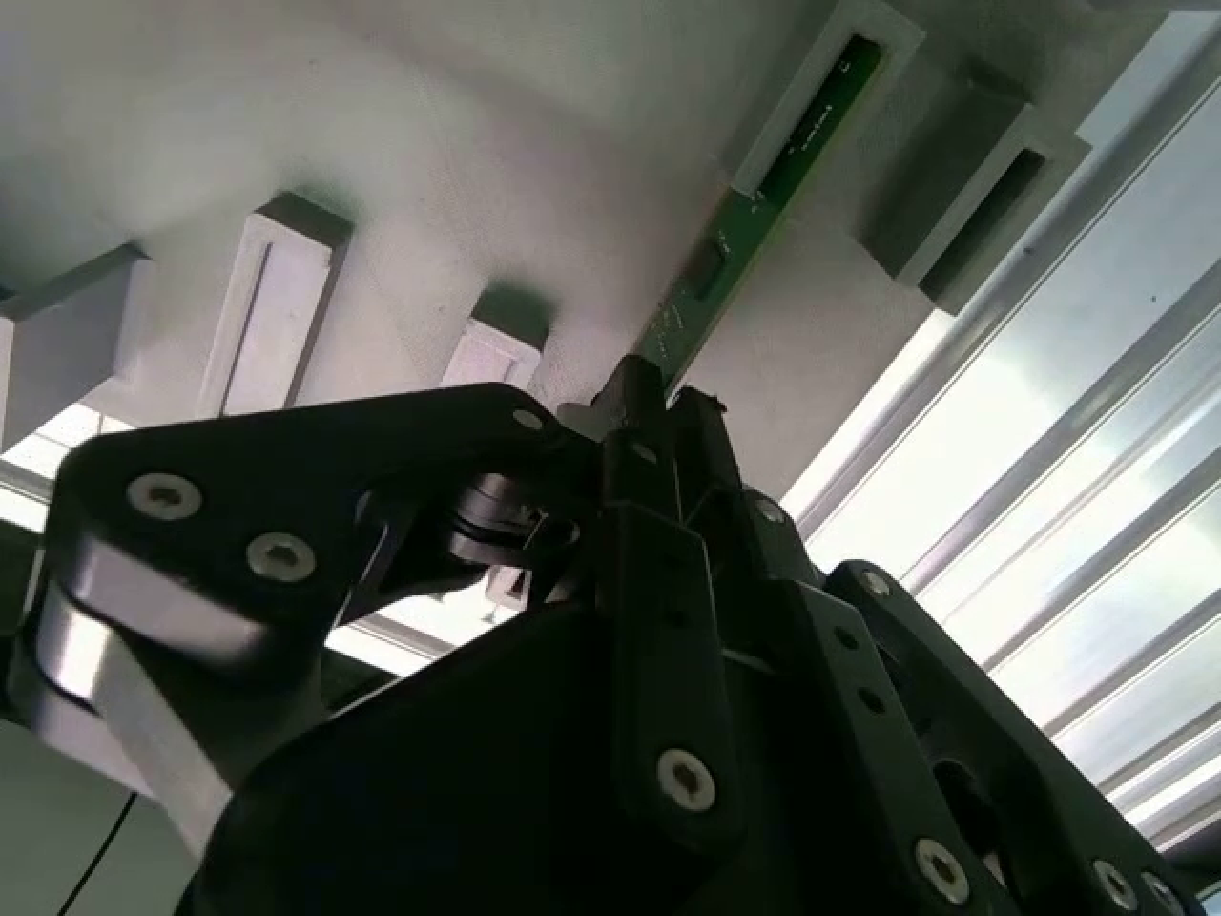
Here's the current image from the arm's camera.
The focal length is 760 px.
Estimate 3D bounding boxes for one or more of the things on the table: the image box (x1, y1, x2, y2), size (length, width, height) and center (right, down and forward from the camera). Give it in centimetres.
gray rectangular block: [864, 82, 1089, 313], [3.5, 1.7, 2.3], [6.6, -5.0, 14.3] cm

